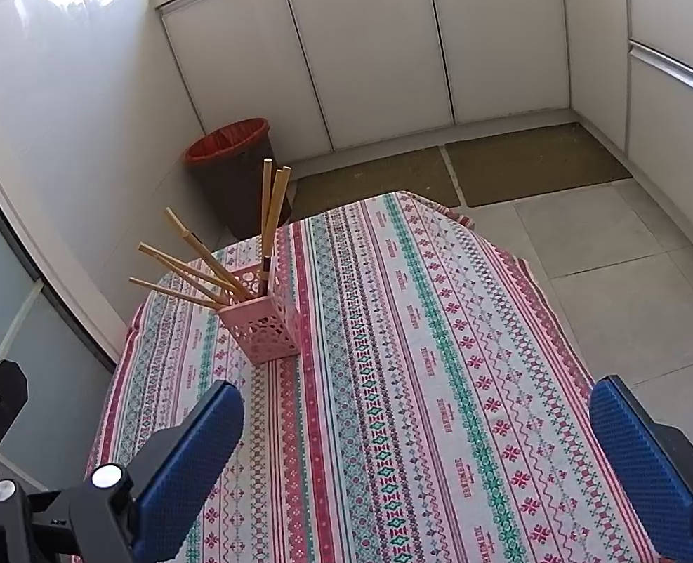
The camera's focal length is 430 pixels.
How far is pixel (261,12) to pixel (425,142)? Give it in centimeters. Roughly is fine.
That's roughly 69 cm.

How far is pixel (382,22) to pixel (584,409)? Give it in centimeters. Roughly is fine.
That's roughly 115 cm.

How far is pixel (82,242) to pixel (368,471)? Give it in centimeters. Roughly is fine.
That's roughly 71 cm.

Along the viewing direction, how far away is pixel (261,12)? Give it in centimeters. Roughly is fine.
The depth is 107 cm.

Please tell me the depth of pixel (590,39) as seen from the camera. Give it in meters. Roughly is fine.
Looks like 0.92 m.

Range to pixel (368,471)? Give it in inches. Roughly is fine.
15 in.

